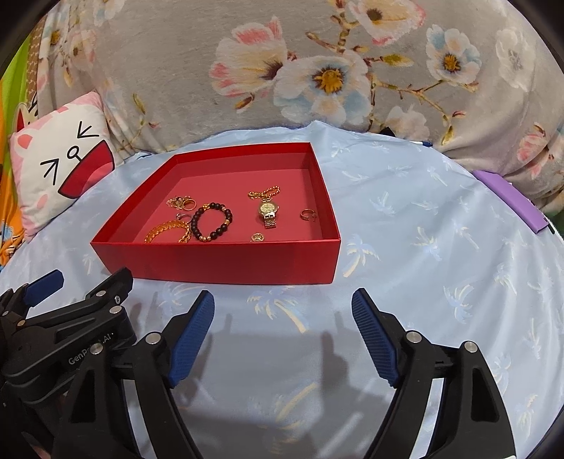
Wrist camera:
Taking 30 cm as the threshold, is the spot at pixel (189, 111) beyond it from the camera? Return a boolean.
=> True
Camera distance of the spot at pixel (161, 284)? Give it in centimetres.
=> 18.5
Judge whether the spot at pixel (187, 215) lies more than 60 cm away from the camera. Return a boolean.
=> False
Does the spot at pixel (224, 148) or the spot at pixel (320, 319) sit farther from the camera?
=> spot at pixel (224, 148)
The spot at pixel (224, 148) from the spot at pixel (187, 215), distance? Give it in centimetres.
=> 14.0
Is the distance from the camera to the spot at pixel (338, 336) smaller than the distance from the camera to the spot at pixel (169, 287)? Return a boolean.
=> True
